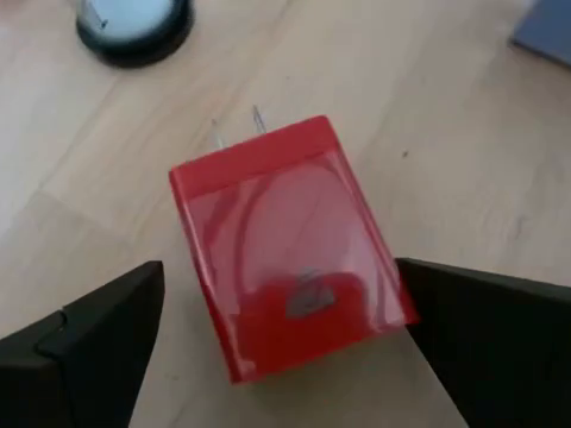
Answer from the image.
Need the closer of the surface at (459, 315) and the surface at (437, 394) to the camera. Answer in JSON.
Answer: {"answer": "surface at (459, 315)"}
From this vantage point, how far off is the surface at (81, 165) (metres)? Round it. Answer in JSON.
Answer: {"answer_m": 0.13}
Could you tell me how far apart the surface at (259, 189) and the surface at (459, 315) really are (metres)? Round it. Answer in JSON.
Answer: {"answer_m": 0.05}
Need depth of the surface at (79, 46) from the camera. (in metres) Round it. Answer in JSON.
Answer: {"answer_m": 0.15}
